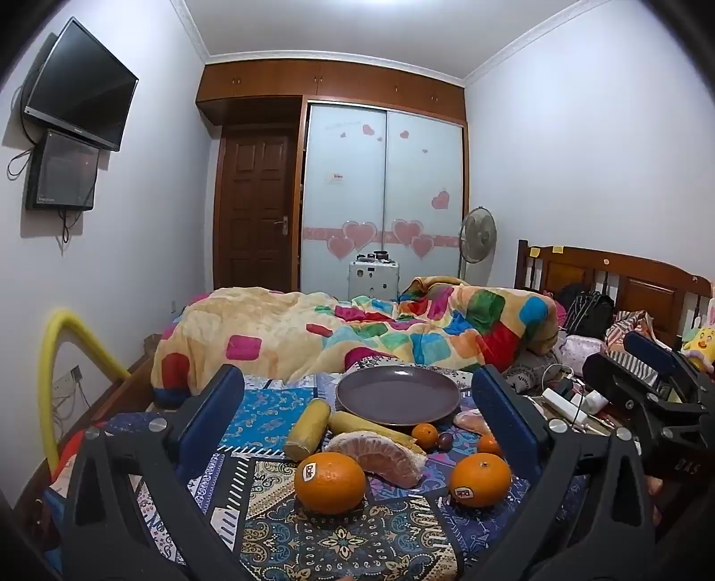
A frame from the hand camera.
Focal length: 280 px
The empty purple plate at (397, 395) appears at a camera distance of 42.0 centimeters.
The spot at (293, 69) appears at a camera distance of 180.0 centimeters.
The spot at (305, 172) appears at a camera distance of 207.6 centimeters.
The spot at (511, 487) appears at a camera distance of 20.1 centimeters.
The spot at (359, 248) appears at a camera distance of 225.2 centimeters.
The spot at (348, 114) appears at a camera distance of 202.9 centimeters.
